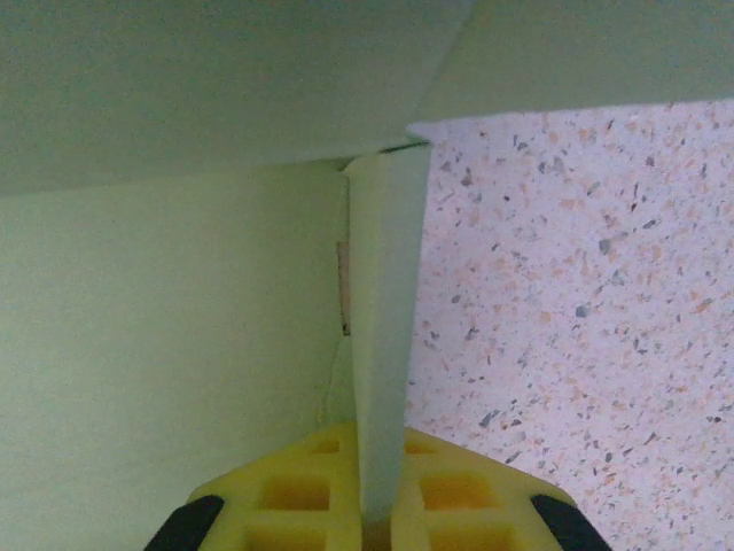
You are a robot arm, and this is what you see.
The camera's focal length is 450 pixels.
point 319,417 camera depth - 3.9 in
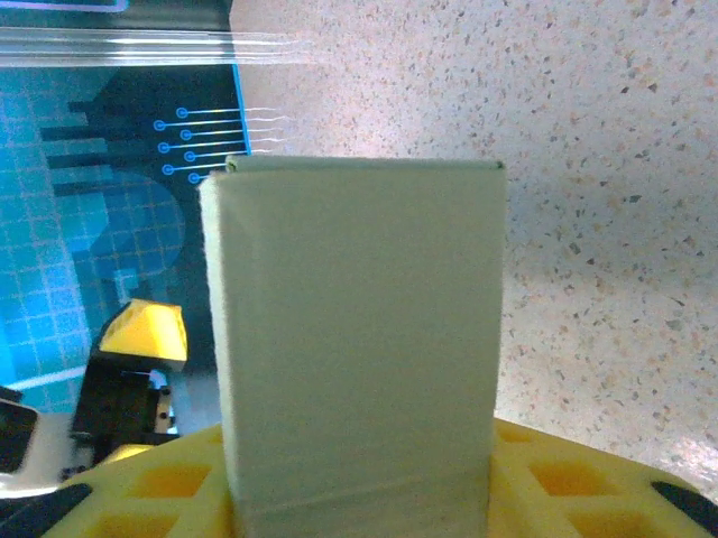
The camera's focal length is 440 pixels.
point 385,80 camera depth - 10.2 in
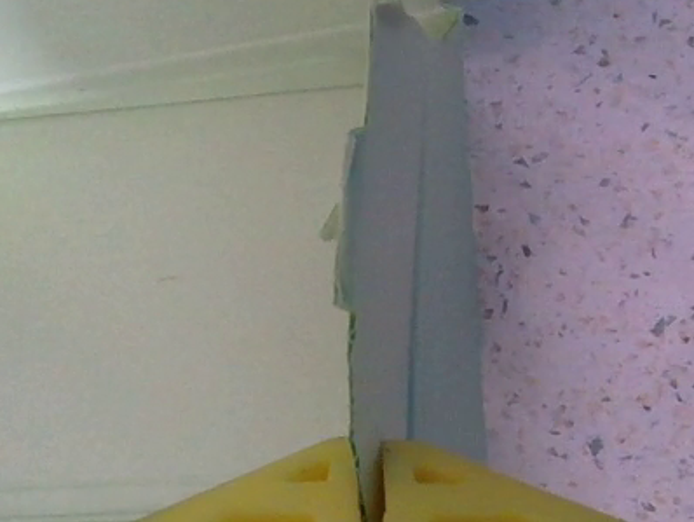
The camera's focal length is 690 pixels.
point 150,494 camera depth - 6.8 in
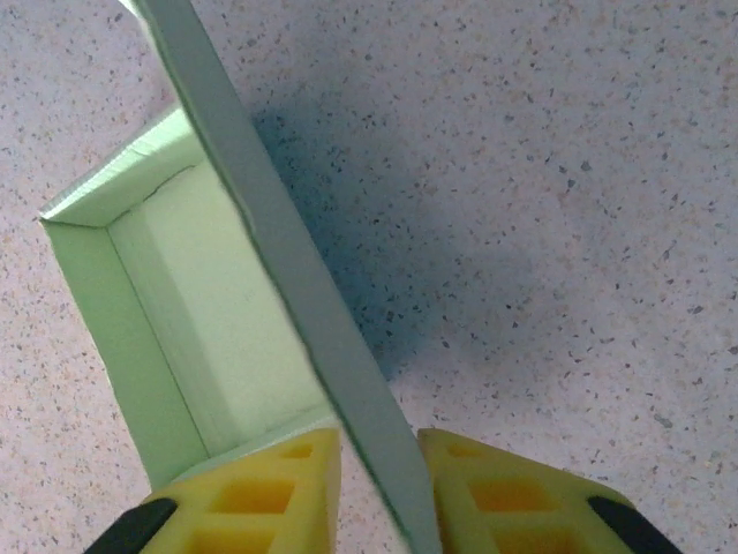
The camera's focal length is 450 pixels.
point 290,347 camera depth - 8.8 in
